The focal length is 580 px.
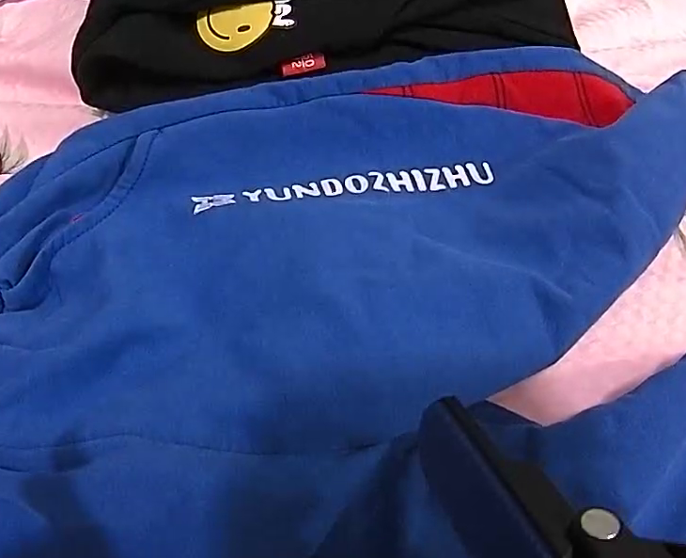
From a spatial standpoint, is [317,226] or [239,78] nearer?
[317,226]

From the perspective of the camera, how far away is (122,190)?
0.236 m

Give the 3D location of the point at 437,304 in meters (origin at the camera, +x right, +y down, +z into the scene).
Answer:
(0.031, 0.008, 0.184)

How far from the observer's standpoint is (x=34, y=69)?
0.308 metres

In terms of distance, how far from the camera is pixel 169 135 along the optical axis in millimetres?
244

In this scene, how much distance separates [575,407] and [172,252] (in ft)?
0.543

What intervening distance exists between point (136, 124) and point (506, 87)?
6.96 inches

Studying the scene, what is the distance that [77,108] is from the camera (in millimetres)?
288

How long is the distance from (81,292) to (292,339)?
92 mm

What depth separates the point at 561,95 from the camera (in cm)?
26.3

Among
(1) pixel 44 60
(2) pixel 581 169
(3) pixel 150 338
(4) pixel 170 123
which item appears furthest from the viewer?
(1) pixel 44 60

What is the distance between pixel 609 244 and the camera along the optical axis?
19.9 cm

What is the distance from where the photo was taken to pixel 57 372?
166mm

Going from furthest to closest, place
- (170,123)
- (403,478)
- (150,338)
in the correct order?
(170,123) > (150,338) > (403,478)

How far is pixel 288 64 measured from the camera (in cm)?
25.8

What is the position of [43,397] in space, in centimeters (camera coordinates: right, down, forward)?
(-9.0, 3.8, 15.9)

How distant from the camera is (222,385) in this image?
0.532ft

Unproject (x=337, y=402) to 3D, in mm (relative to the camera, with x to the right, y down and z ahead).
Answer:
(-1, 33, 157)

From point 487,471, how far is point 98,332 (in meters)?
0.140

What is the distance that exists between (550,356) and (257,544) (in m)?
0.114

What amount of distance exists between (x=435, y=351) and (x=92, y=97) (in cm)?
19.7

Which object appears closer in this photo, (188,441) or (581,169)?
(188,441)
